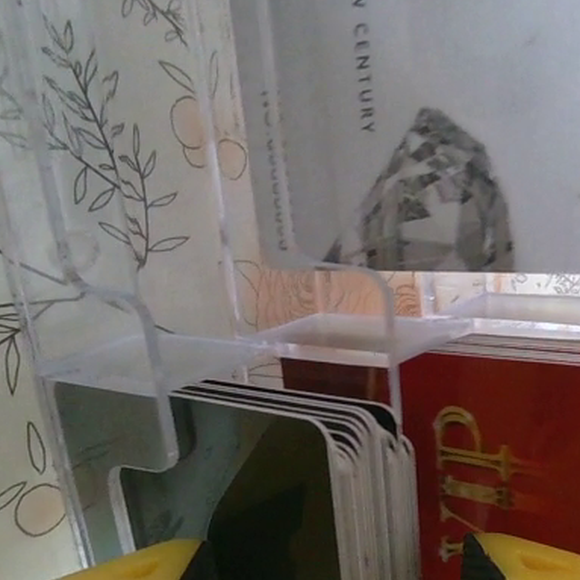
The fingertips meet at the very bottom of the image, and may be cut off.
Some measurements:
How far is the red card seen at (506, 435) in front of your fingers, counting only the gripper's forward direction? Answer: Projected onto the approach axis, the distance from the fingertips to the red card seen at (506, 435) comes to 1.2 cm.
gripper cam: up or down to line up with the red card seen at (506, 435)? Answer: In the wrist camera frame, the gripper points at the red card seen at (506, 435) by going up.
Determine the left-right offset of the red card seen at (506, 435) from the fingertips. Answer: Relative to the jaws, the side-to-side position of the red card seen at (506, 435) is 2.8 cm right.
